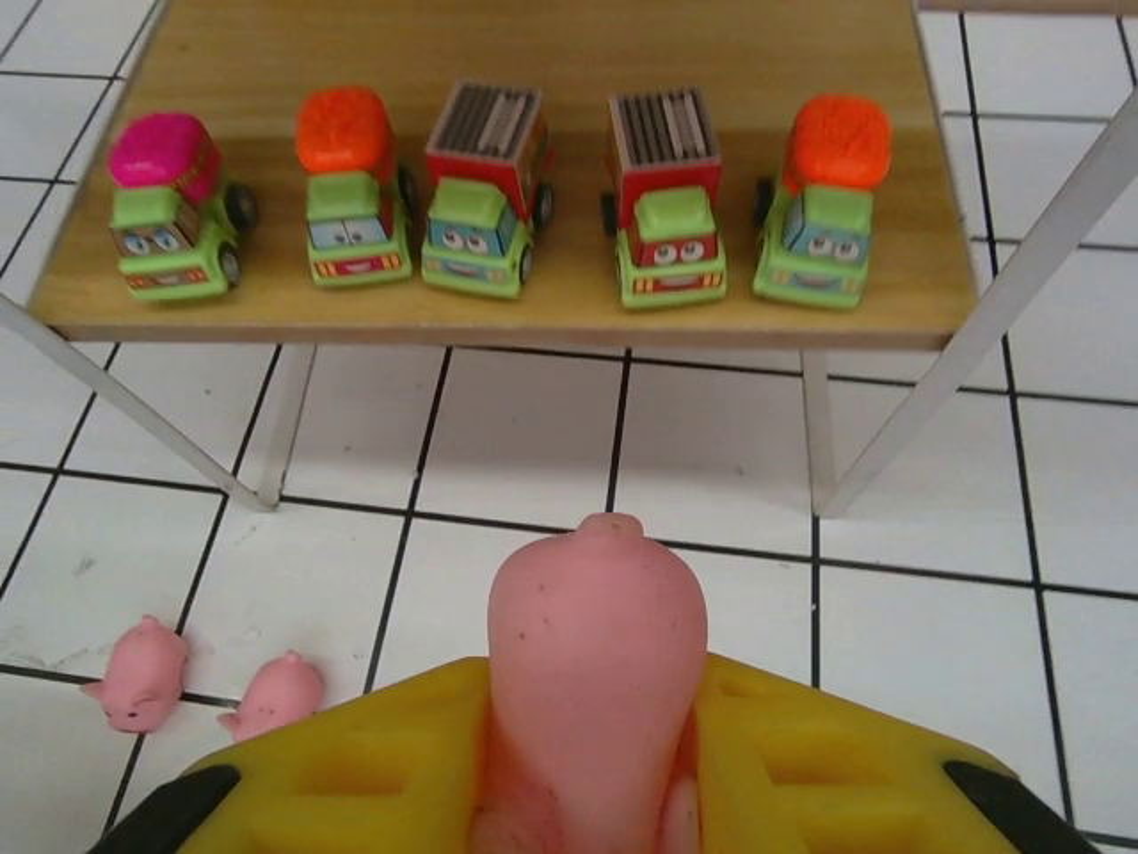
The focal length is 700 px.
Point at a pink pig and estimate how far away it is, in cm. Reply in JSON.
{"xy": [598, 621], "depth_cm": 7.7}
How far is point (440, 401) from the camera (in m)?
0.382
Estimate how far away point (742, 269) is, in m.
0.206
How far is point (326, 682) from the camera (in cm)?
32.3
